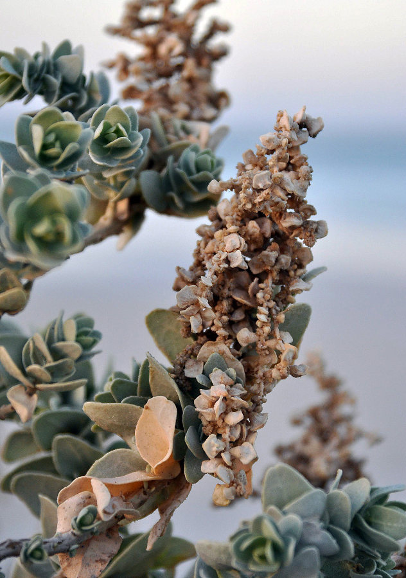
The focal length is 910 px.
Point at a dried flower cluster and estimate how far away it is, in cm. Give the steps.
Pixel: (254, 274)
Edges: (215, 499), (282, 114)
Apparent size = √((282 − 215)² + (499 − 114)²) = 391 px
True size ≈ 10.9 cm
Depth = focal length × true size ÷ apparent size = 910 × 10.9 ÷ 391 = 25.4 cm
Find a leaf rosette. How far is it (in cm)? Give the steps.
Pixel: (51, 141)
Edges: (3, 145), (88, 142)
Apparent size = √((88 − 3)² + (145 − 142)²) = 85 px
True size ≈ 2.3 cm
Depth = focal length × true size ÷ apparent size = 910 × 2.3 ÷ 85 = 24.6 cm
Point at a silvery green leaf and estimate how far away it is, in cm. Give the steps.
Pixel: (117, 464)
Edges: (88, 470), (143, 460)
Apparent size = √((143 − 88)² + (470 − 460)²) = 56 px
True size ≈ 1.6 cm
Depth = focal length × true size ÷ apparent size = 910 × 1.6 ÷ 56 = 26.0 cm
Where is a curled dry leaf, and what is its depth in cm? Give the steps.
Pixel: (158, 436)
Edges: (155, 397), (161, 477)
Apparent size = √((161 − 155)² + (477 − 397)²) = 80 px
True size ≈ 2.2 cm
Depth = focal length × true size ÷ apparent size = 910 × 2.2 ÷ 80 = 25.0 cm
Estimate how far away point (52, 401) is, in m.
0.331
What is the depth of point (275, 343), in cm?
25.0
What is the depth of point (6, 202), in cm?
21.4
